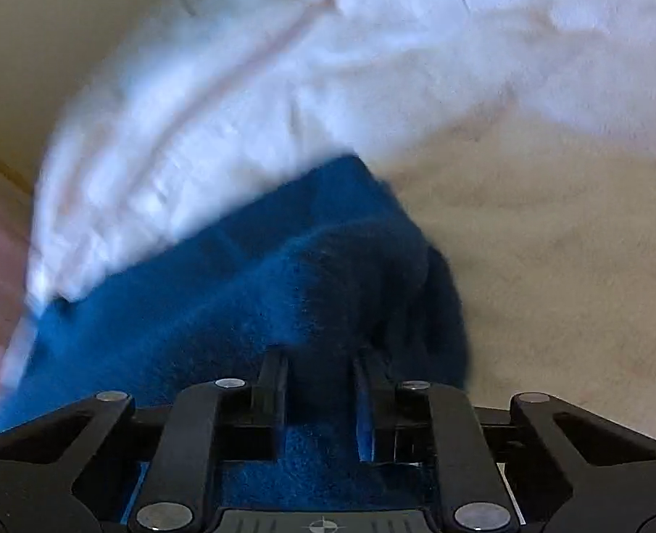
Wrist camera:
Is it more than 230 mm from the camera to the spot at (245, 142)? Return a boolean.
true
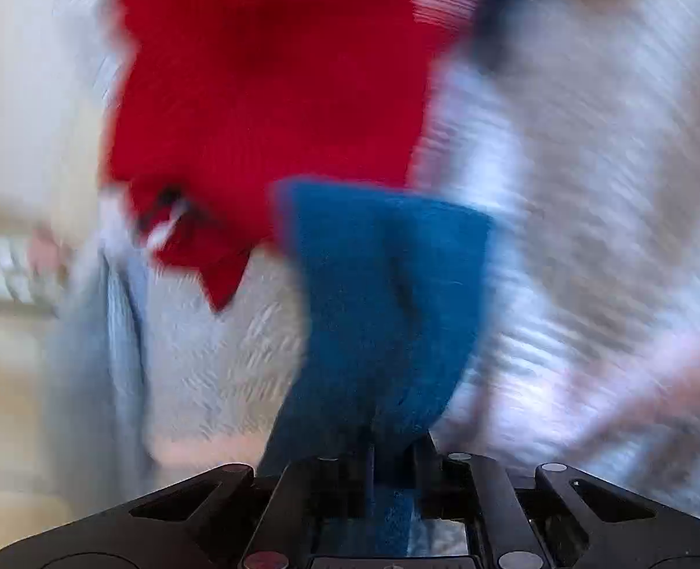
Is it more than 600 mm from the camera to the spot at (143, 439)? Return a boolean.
false
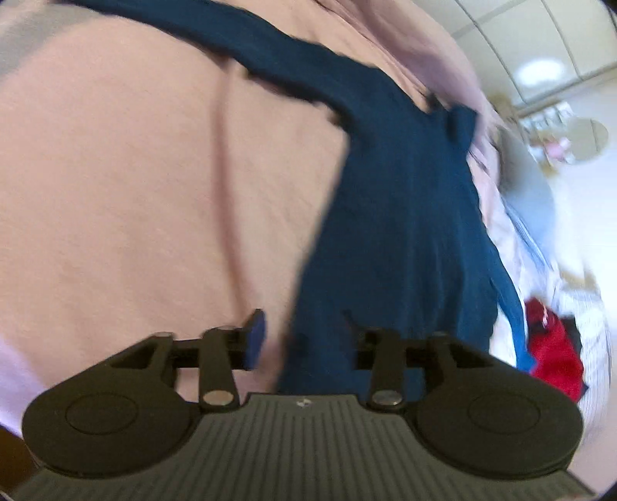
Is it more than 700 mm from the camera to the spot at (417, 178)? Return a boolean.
false
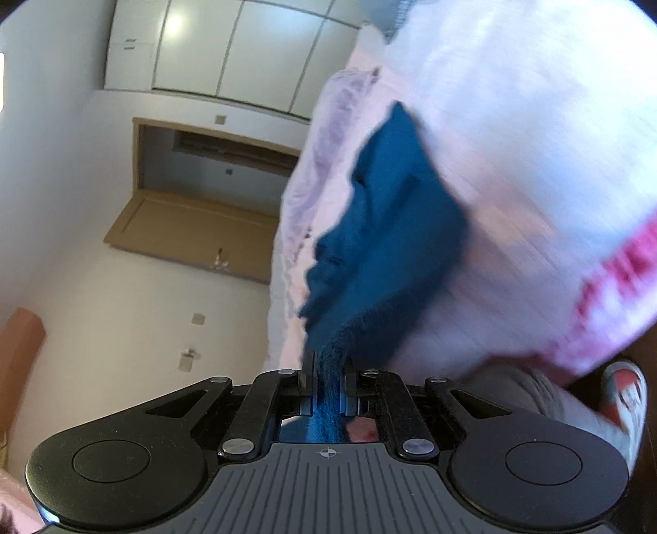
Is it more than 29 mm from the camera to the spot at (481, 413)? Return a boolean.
true
